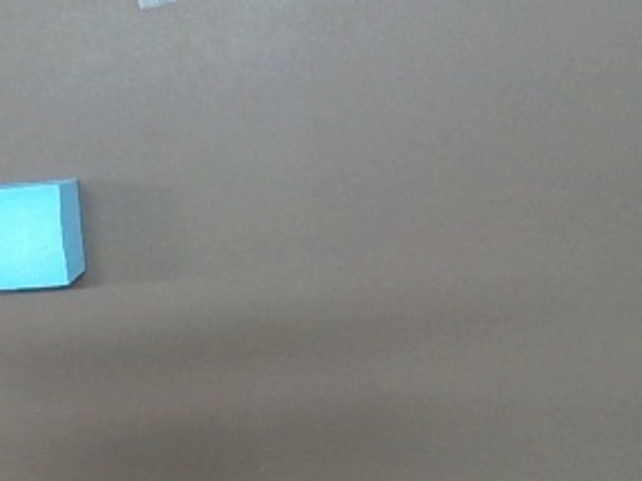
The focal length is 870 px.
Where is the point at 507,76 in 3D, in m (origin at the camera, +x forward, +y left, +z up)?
(0.567, -0.115, 0.104)

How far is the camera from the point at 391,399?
591mm

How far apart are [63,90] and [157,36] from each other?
2.72 inches

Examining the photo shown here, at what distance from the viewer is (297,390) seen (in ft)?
1.913

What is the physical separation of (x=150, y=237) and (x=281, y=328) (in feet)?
0.348

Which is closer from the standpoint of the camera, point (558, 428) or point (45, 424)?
point (45, 424)

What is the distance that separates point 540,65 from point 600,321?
0.173 meters

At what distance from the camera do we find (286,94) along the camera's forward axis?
55.4cm

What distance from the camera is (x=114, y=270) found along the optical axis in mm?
558

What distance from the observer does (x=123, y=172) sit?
0.549 m

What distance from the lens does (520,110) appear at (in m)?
0.572

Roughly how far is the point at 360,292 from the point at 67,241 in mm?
194

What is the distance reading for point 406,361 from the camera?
0.588 metres

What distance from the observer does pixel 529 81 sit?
570mm

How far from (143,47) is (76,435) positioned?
0.263 m

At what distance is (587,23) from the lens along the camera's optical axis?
56.8cm

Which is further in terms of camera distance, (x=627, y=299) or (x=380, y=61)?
(x=627, y=299)

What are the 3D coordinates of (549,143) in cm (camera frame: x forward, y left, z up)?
(57.7, -14.3, 6.2)

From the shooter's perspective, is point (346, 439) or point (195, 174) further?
point (346, 439)

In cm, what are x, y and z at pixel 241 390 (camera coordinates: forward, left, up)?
(57.9, 5.4, -10.1)

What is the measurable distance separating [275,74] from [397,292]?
0.163m
